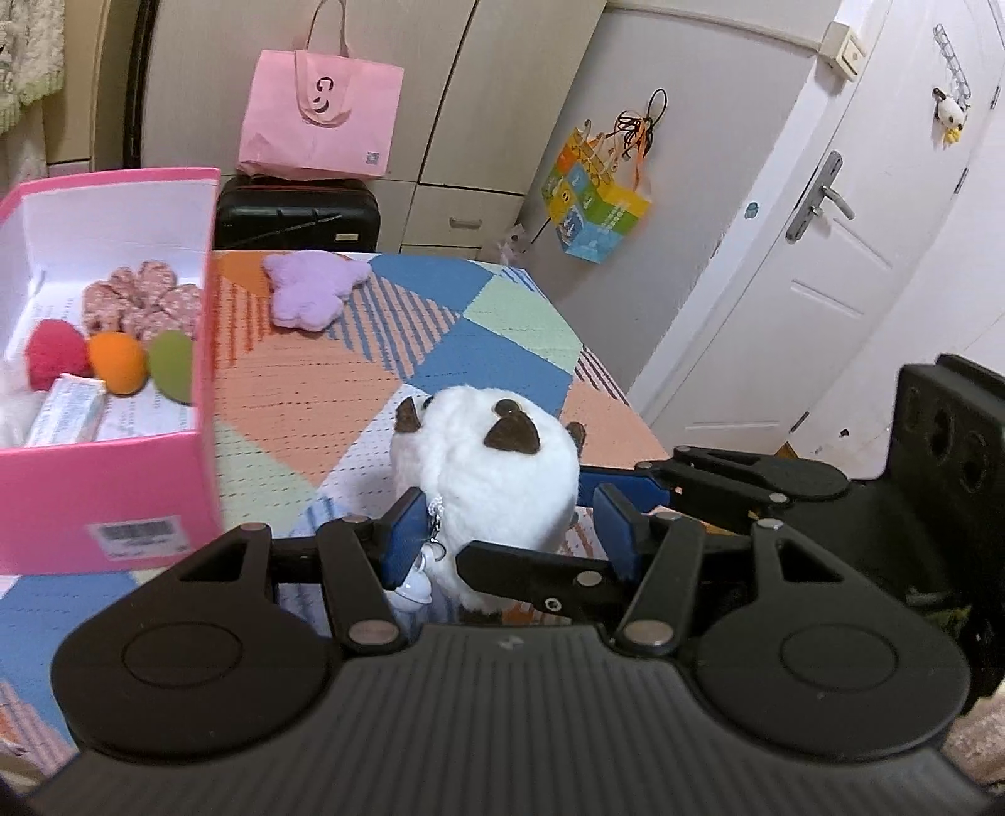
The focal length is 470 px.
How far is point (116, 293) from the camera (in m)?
0.262
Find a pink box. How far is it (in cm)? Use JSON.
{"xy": [130, 499], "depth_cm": 14.3}
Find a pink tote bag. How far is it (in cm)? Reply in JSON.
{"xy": [319, 117], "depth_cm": 76.1}
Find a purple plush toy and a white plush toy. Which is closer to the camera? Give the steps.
Purple plush toy: pixel (312, 282), depth ≈ 36.4 cm
White plush toy: pixel (494, 460), depth ≈ 16.1 cm
Compare the depths: 16.1 < 36.4
Answer: white plush toy
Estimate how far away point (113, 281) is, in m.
0.264
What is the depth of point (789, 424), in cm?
147.0
